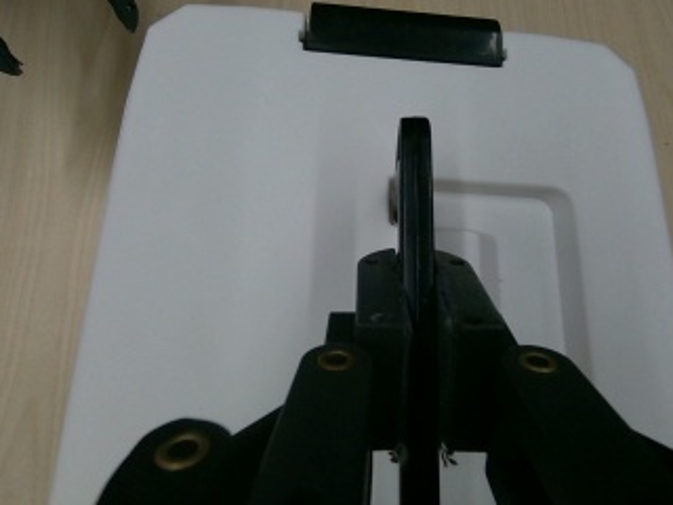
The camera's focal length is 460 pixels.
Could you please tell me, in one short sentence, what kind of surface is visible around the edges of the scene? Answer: It is a light brown surface with a wood-grain look.
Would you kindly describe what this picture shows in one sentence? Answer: A slim, dark, upright object sits between black mechanical fingers, above a white panel with a black fitting along its top edge.
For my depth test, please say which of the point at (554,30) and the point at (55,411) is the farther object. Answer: the point at (554,30)
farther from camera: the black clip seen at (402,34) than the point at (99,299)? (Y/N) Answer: Y
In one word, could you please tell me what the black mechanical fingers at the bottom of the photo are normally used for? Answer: Gripping
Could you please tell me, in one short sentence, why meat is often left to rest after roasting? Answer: Resting helps the meat keep its juices when it is cut.
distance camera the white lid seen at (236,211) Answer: ~4.5 inches
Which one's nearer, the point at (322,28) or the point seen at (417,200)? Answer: the point seen at (417,200)
